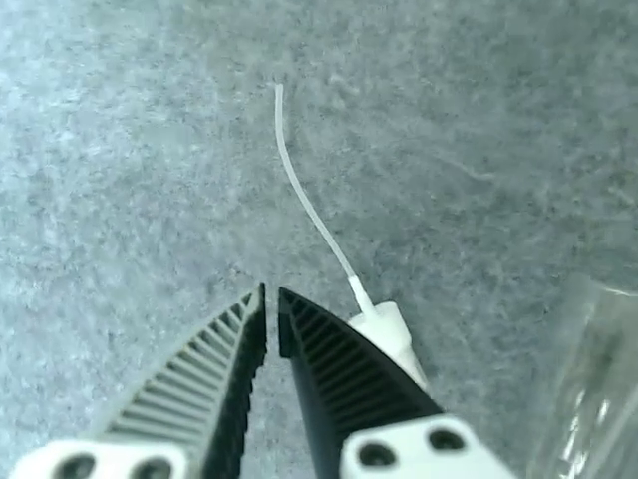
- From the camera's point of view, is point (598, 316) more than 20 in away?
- Nope
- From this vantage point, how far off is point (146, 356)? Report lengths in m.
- 0.203 m
